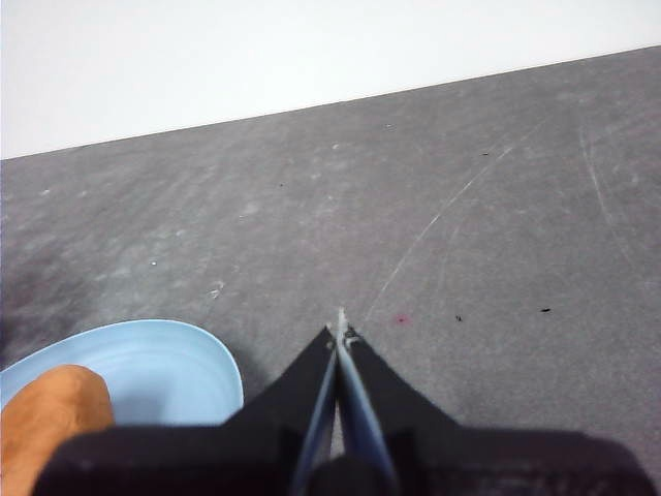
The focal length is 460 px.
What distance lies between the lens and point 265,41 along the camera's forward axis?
72.3cm

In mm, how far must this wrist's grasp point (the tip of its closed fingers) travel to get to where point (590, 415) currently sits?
165

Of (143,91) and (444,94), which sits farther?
(143,91)

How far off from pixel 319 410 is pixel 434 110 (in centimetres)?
60.0

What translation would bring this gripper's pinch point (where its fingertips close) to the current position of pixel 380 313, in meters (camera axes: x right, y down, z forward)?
(0.029, 0.020, 0.184)

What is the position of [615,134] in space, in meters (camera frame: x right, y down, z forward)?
(0.276, -0.112, 0.467)

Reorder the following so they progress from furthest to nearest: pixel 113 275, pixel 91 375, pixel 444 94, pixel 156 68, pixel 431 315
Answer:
pixel 156 68 → pixel 444 94 → pixel 113 275 → pixel 431 315 → pixel 91 375

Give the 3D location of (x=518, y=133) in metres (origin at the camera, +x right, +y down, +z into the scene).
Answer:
(0.198, -0.124, 0.515)

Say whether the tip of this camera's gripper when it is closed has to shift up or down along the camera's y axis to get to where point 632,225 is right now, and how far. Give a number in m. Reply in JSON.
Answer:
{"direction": "up", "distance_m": 0.041}

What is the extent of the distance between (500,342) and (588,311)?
58mm

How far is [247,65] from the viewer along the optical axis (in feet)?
2.446

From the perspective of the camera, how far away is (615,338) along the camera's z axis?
263mm

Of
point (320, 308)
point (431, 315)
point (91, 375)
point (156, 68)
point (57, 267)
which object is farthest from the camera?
point (156, 68)

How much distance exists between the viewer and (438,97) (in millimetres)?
674

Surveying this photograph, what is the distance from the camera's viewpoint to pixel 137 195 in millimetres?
583

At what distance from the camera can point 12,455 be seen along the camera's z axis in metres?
0.205

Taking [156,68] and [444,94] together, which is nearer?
[444,94]

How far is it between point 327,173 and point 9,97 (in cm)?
64.8

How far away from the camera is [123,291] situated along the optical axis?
403mm

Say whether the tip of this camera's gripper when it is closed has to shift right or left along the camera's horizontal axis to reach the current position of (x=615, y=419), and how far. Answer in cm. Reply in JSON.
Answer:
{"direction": "right", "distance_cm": 13.3}

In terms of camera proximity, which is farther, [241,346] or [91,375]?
[241,346]

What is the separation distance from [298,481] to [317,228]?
359 mm

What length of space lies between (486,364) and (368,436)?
0.657ft

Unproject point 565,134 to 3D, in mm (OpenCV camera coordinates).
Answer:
(237, -117, 490)

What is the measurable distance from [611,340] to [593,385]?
1.41 inches

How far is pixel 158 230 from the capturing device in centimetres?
48.9

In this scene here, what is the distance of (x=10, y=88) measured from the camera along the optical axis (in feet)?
2.617
